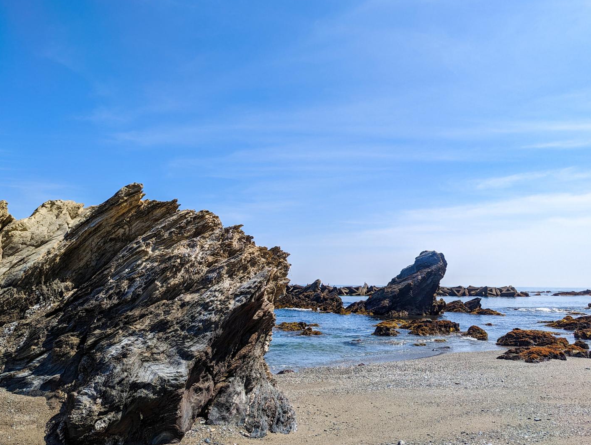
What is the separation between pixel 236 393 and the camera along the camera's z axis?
13641mm

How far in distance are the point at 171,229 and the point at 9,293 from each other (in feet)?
20.7

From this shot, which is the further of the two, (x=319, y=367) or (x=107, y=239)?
(x=319, y=367)

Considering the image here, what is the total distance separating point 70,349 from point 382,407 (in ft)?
37.6

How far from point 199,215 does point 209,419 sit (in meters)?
7.33

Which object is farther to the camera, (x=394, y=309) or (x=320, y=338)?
(x=394, y=309)

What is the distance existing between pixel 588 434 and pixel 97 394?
46.8 feet

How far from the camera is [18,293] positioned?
15.9 m

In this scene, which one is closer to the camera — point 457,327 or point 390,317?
point 457,327

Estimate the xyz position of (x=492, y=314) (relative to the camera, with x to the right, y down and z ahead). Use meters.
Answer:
(34.45, 16.19, 77.03)

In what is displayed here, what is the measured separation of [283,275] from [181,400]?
9.02 m

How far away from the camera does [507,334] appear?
1572 inches

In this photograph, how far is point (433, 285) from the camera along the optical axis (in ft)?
252

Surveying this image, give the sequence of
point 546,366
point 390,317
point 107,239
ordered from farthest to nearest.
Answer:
point 390,317
point 546,366
point 107,239

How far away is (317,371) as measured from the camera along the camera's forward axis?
2625cm

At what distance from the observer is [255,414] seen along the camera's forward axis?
13.4m

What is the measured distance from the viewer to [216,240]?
16.1 m

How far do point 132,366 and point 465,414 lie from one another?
38.5 ft

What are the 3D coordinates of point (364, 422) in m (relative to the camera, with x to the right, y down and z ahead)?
(2.37, 6.87, 15.13)

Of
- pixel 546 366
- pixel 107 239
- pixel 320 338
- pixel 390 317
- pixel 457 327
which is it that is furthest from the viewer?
pixel 390 317

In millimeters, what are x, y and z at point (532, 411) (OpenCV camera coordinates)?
(8637, 6871, 16130)

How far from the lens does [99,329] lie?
1308 centimetres

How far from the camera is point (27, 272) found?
16.1 metres
